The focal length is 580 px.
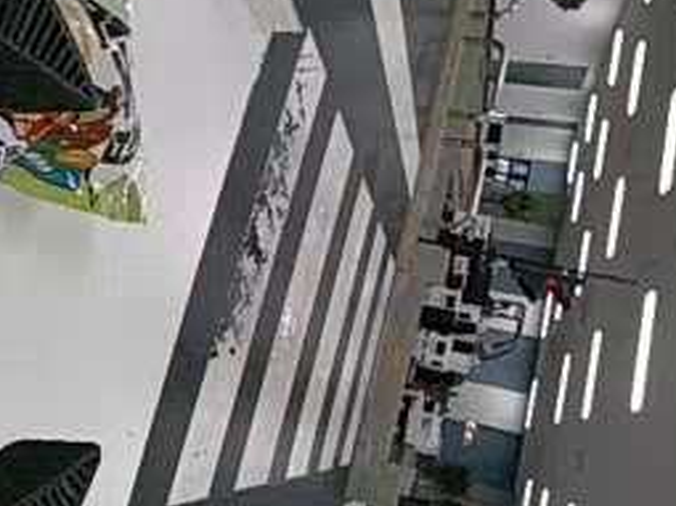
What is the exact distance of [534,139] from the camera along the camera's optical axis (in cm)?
1487.5

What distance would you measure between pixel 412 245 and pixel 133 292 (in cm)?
629.7

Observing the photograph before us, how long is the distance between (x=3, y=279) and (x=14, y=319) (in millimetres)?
31

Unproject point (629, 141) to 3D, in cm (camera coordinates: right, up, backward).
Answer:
(438.7, 167.8, -892.4)

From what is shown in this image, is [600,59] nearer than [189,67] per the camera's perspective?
No

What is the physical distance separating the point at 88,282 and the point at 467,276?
1000.6 centimetres

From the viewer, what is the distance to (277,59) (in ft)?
8.304

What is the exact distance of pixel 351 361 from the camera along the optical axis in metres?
5.183

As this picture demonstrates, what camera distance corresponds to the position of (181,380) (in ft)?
7.164

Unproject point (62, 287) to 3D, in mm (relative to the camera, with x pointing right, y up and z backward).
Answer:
(-205, -26, -417)

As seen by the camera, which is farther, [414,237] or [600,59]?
[600,59]

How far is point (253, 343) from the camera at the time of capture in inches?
111.42

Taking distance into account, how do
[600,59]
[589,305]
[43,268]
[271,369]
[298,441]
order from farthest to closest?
[600,59]
[589,305]
[298,441]
[271,369]
[43,268]

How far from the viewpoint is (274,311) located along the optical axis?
120.39 inches

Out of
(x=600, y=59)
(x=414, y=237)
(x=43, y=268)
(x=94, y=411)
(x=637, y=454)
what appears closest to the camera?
(x=43, y=268)

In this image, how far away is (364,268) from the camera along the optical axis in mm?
4962

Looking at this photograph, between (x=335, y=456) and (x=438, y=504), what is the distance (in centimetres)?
963.1

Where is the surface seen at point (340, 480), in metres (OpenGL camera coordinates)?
(0.022, -2.320, -5.775)

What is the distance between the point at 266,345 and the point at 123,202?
2720 mm

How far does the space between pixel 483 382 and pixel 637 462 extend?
903.2 cm

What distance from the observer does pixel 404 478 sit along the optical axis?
7.931 meters

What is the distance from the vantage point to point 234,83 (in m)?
0.620

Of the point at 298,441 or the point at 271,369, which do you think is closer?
the point at 271,369
